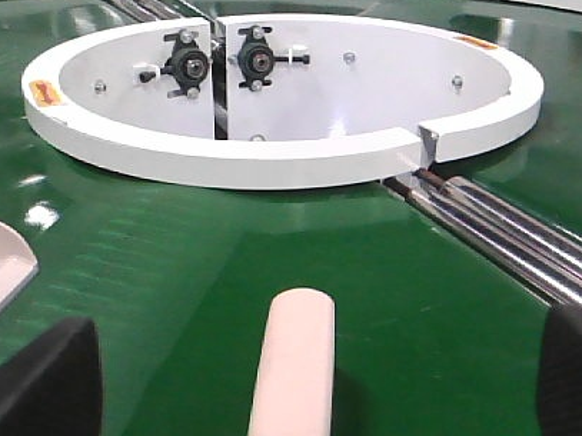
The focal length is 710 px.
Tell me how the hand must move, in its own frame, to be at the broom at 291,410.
1.0 centimeters to the left, 14.4 centimeters down, 16.6 centimeters forward.
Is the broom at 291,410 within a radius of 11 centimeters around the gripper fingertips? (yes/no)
No.
